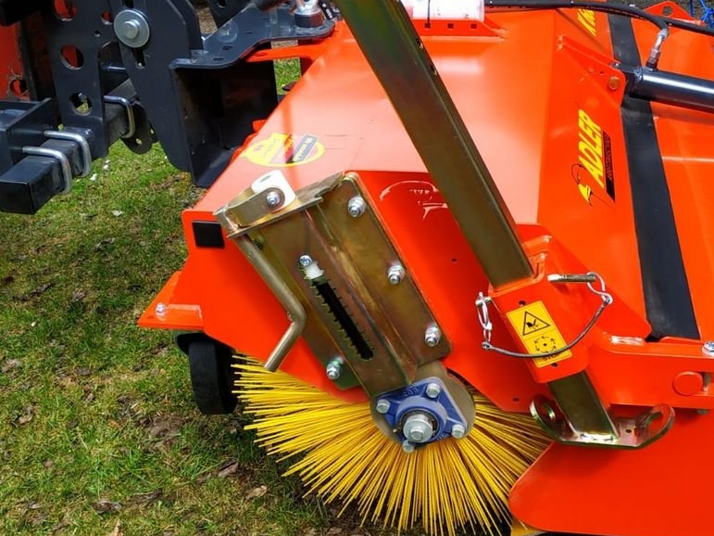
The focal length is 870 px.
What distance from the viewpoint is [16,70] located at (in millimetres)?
2362

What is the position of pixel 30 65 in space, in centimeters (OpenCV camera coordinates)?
(-81, -50, 221)

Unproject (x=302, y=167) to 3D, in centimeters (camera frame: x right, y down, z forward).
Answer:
(-11, -20, 172)

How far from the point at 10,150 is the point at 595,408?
1.50 meters

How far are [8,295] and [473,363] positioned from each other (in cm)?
200

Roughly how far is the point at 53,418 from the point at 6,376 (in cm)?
29

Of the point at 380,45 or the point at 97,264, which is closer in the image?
the point at 380,45

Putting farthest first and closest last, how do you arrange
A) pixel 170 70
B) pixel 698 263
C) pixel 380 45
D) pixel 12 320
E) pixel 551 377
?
pixel 12 320
pixel 170 70
pixel 698 263
pixel 551 377
pixel 380 45

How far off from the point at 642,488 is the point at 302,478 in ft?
2.81

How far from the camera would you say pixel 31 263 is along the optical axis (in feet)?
10.8

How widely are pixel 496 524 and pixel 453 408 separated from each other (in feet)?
1.54

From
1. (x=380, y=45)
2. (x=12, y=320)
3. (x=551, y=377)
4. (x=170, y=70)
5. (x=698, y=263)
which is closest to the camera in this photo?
(x=380, y=45)

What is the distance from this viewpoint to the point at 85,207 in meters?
3.64

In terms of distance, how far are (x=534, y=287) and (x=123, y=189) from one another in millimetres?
2669

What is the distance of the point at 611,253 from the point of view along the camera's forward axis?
1.72 metres

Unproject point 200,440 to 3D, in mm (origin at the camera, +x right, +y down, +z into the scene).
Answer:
(-419, 464, 2417)

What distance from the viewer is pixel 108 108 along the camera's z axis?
89.7 inches

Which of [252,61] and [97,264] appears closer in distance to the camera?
[252,61]

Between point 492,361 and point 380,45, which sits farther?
point 492,361

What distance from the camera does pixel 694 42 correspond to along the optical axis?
284 centimetres

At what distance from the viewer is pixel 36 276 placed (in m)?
3.21

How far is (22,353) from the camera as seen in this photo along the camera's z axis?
2832mm

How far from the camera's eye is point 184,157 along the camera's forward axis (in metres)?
2.28
